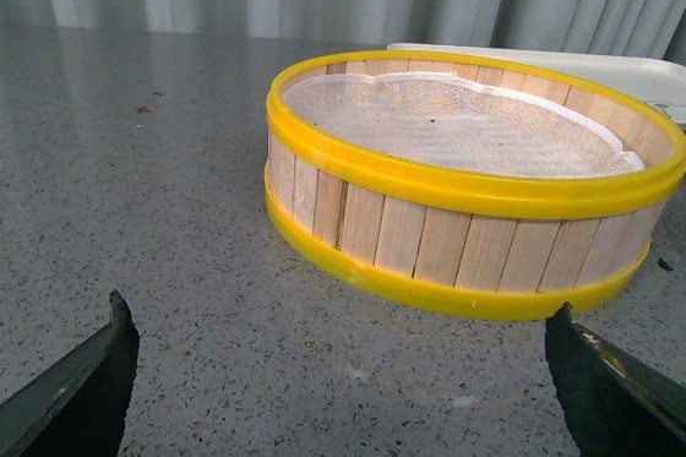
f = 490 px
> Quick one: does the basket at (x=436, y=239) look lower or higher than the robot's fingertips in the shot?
higher
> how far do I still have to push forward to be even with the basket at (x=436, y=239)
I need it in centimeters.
9.5
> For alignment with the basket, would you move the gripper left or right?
right
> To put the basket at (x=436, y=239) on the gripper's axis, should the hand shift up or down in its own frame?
down
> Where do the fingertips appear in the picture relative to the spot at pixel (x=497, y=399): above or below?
above
